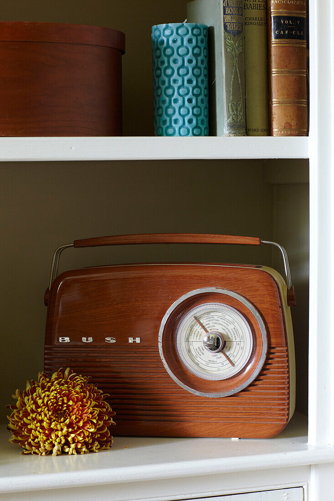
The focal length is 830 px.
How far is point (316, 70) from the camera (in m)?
1.01
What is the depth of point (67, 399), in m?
1.02
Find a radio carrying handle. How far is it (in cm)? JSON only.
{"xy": [175, 241], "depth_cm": 110.9}
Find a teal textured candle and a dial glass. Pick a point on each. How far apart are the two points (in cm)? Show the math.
Teal textured candle: pixel (180, 79), depth ≈ 103.4 cm
Dial glass: pixel (213, 340), depth ≈ 106.8 cm
Gap in the image plane ≈ 33.3 cm
Depth gap = 106.8 - 103.4 = 3.4 cm
Total distance = √(gap in the image plane² + depth gap²) = √(33.3² + 3.4²) = 33.5 cm
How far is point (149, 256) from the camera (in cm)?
131.4
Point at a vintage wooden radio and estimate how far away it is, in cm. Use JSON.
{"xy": [179, 339], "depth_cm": 107.7}
